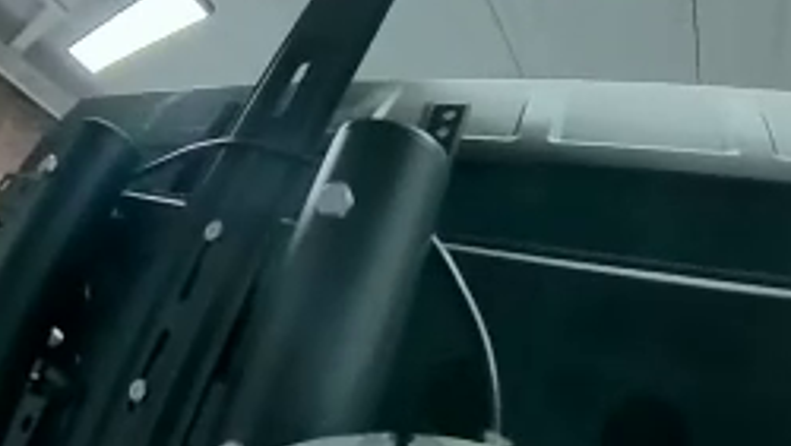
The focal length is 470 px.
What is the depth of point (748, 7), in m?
1.34
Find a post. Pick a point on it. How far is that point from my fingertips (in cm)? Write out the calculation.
Where the fingertips would meet: at (375, 434), depth ≈ 10.7 cm
Post: at (336, 245), depth ≈ 15.9 cm
Forward = object depth - fingertip depth = 15.9 - 10.7 = 5.2 cm
Right of the fingertips ≈ -1.6 cm
Down from the fingertips ≈ -4.1 cm
Distance = √(forward² + right² + down²) = √(5.2² + (-1.6)² + (-4.1)²) = 6.8 cm
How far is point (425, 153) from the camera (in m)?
0.18
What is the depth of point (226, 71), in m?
2.57
